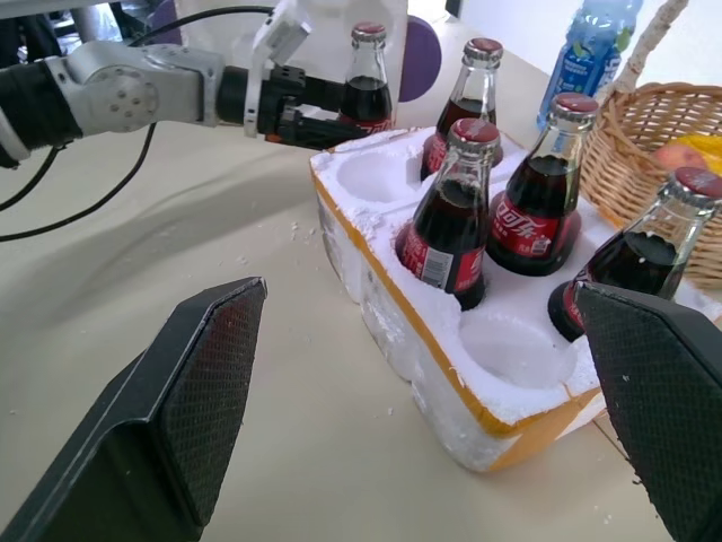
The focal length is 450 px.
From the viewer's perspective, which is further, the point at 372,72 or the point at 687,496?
the point at 372,72

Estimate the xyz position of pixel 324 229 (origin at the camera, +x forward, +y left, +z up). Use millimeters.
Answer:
(377, 27, 34)

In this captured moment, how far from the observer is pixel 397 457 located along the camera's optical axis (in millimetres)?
292

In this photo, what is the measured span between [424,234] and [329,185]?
0.337 ft

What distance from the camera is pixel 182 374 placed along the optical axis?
6.2cm

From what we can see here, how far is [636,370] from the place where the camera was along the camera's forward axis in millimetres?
78

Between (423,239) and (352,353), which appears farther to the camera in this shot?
(352,353)

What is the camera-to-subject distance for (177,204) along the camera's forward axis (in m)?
0.457

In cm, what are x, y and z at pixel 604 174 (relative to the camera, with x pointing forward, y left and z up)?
(42.1, -23.6, 9.1)

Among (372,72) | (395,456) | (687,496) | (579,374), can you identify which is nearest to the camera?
(687,496)

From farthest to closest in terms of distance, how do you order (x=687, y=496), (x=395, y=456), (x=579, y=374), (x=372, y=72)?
(x=372, y=72)
(x=395, y=456)
(x=579, y=374)
(x=687, y=496)

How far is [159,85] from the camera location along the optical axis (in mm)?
341

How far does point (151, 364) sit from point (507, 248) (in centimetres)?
28.4

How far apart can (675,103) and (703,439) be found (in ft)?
1.787

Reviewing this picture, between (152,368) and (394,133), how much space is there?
0.352 meters

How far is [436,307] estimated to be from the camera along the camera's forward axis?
260 millimetres

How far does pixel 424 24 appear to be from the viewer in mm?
540

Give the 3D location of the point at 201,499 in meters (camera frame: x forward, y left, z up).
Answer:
(0.067, 0.023, -0.035)

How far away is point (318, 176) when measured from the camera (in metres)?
0.349

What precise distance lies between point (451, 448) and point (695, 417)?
0.762ft

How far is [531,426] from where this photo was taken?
0.723 feet

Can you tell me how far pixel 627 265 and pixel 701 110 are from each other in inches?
13.69

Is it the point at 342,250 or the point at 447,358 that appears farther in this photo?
the point at 342,250
